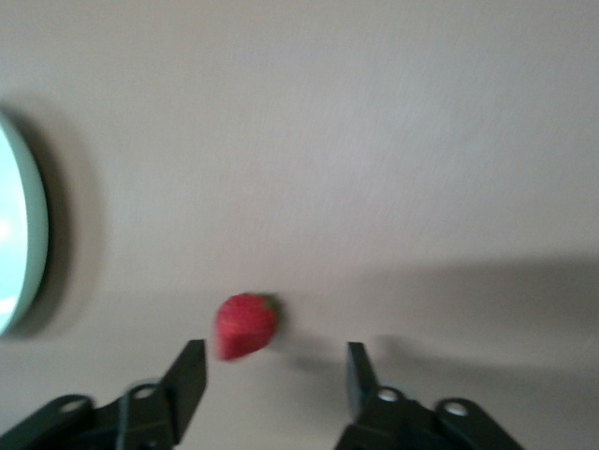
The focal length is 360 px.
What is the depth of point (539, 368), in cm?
15.3
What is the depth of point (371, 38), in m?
0.173
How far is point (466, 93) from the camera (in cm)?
15.8
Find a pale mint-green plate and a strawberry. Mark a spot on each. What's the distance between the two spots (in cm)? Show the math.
Pale mint-green plate: pixel (23, 211), depth ≈ 25.0 cm
Strawberry: pixel (246, 321), depth ≈ 18.4 cm
Gap in the image plane ≈ 17.6 cm
Depth gap = 25.0 − 18.4 = 6.6 cm
Total distance = √(gap in the image plane² + depth gap²) = √(17.6² + 6.6²) = 18.8 cm
